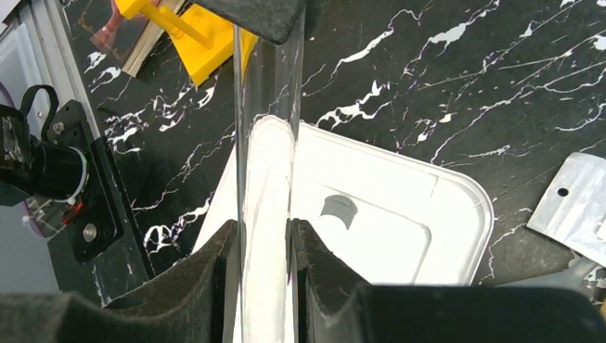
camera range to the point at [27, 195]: 378 mm
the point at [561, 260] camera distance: 264 mm
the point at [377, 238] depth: 309 mm
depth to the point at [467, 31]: 317 mm
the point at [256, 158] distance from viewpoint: 116 mm
